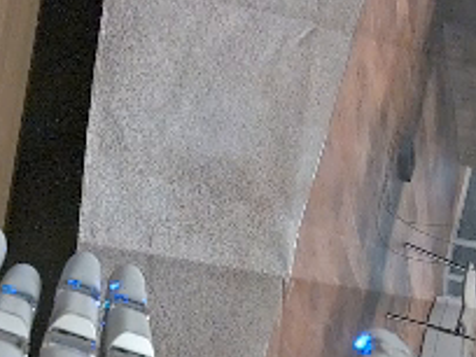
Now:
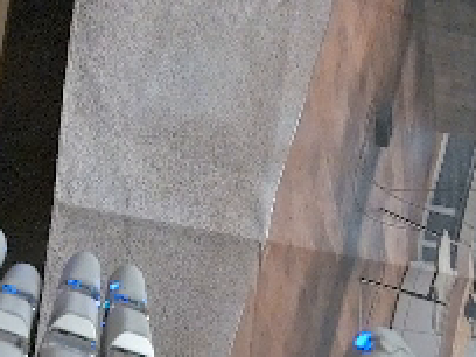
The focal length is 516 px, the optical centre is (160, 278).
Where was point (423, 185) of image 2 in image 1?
[447, 219]
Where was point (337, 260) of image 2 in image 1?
[362, 295]
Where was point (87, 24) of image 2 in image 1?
[111, 67]
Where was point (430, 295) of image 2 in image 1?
[458, 329]
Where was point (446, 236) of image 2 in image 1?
[472, 270]
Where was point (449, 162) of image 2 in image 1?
[472, 195]
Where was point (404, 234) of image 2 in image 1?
[430, 268]
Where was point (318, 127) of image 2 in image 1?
[340, 163]
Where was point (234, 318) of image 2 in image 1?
[259, 356]
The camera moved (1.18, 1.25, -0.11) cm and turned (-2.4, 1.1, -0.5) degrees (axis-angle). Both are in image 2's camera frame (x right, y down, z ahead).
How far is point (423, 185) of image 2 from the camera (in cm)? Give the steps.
In image 1: (447, 219)
Lens distortion: small, but non-square pixels can throw off triangulation
Depth ≈ 50.1 cm
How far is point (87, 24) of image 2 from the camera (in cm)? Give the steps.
In image 1: (111, 67)
Lens distortion: small, but non-square pixels can throw off triangulation
Depth ≈ 44.4 cm
